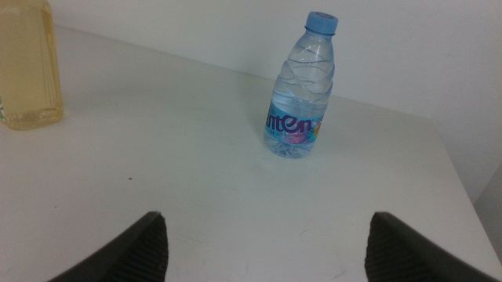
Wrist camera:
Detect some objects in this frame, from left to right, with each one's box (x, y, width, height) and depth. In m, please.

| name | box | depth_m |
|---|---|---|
| yellow liquid bottle | [0, 0, 63, 130] | 0.377 |
| clear plastic water bottle | [264, 12, 74, 146] | 0.380 |

